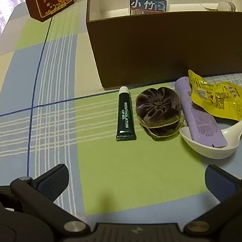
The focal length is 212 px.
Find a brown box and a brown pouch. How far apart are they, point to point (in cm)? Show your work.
Brown box: at (197, 48), depth ≈ 26.7 cm
Brown pouch: at (159, 112), depth ≈ 24.6 cm
Gap in the image plane ≈ 10.3 cm
Depth gap = 26.7 − 24.6 = 2.1 cm
Total distance = √(gap in the image plane² + depth gap²) = √(10.3² + 2.1²) = 10.5 cm
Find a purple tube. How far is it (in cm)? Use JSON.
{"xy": [200, 116], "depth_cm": 25.0}
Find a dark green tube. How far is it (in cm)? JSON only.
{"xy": [125, 116], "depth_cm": 27.4}
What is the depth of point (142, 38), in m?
0.244
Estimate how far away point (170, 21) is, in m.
0.227
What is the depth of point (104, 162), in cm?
24.9
